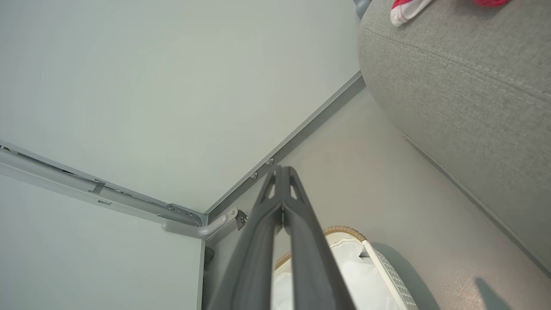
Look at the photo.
[INFO] point (101, 19) z-depth: 46.2 centimetres.
[INFO] point (506, 96) depth (from camera): 15.0 centimetres.
[INFO] point (121, 181) depth estimate: 76.9 centimetres.
[INFO] point (360, 119) depth value: 66.9 centimetres.
[INFO] camera proximity point (235, 192) vs point (182, 88): Point (182, 88).
[INFO] camera-to-point (109, 125) distance: 62.4 centimetres.
